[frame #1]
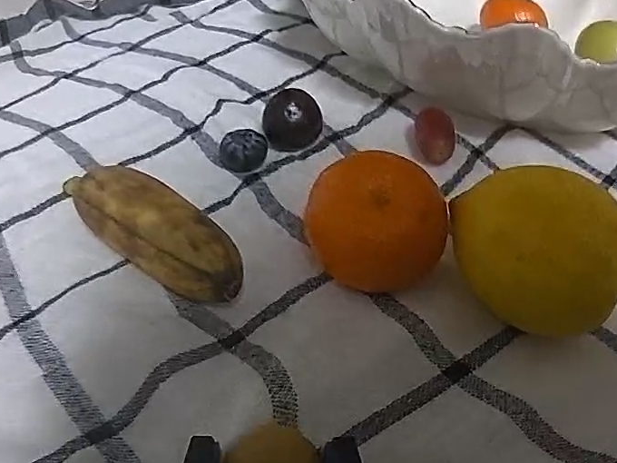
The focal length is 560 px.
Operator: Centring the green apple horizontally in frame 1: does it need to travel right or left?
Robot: Left.
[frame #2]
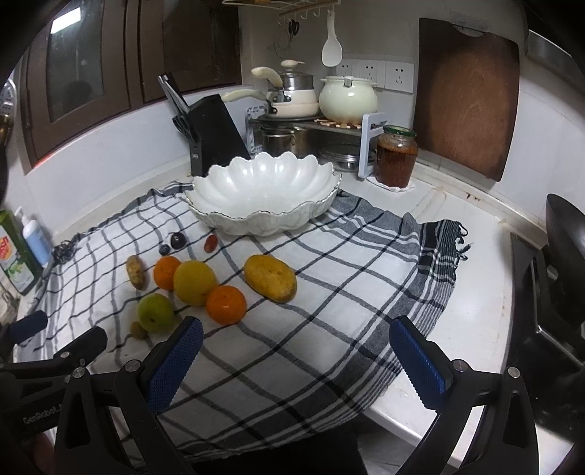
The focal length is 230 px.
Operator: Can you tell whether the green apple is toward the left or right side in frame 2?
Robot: Left.
